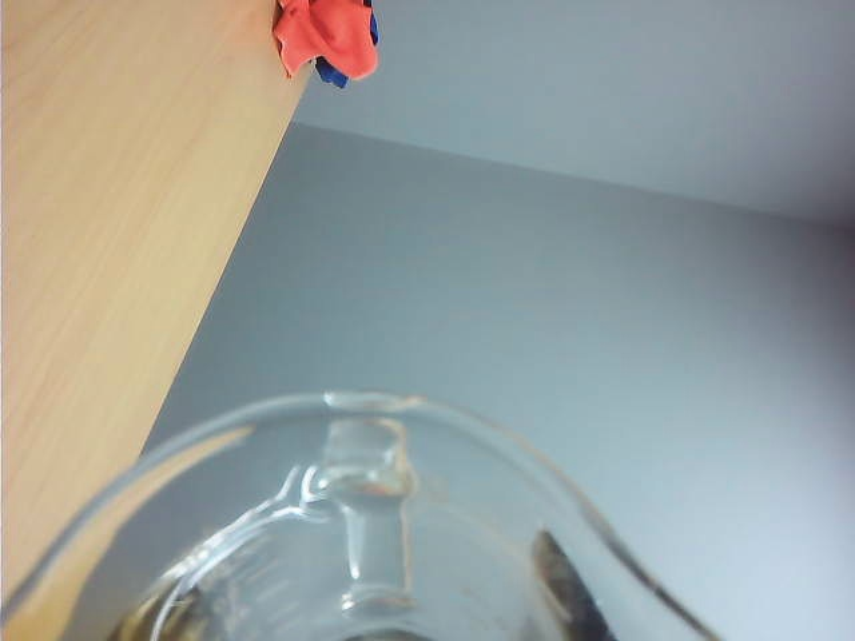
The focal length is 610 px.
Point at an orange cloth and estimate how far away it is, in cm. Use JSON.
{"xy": [330, 30], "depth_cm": 77.1}
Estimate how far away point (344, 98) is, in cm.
232.3
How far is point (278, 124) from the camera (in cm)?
82.0
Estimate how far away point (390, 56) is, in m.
2.137
